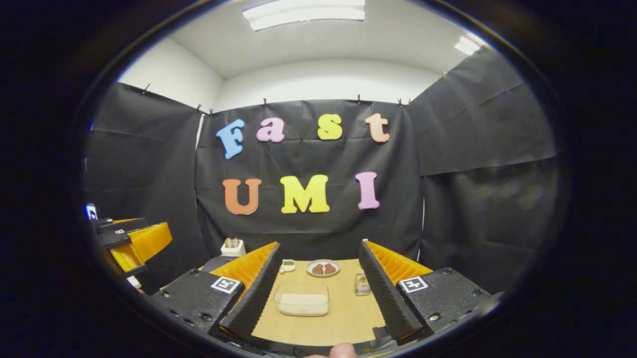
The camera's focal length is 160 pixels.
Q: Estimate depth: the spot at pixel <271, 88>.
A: 157.1 cm.
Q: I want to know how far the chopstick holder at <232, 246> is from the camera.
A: Looks like 78.7 cm.
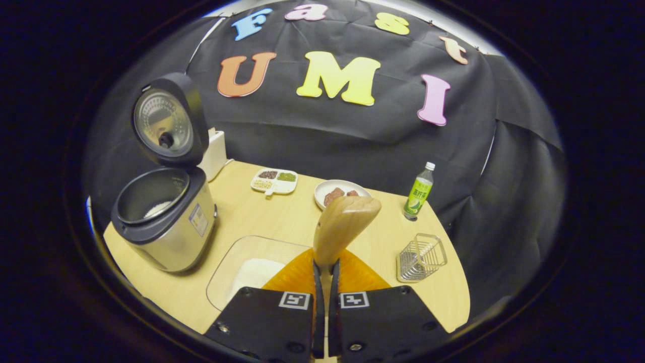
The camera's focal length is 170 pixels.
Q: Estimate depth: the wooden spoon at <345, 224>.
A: 8.6 cm.
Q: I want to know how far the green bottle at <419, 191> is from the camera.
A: Looks like 46.4 cm.
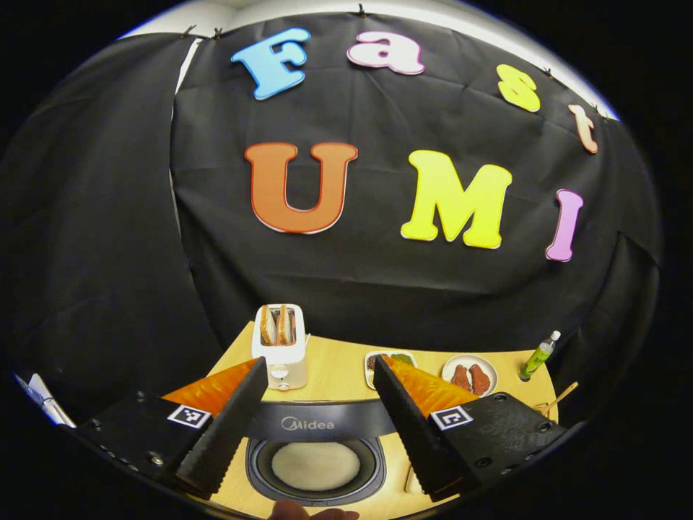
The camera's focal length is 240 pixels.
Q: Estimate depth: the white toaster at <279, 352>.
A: 39.9 cm.
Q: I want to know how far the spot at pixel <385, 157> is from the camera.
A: Looks like 53.3 cm.
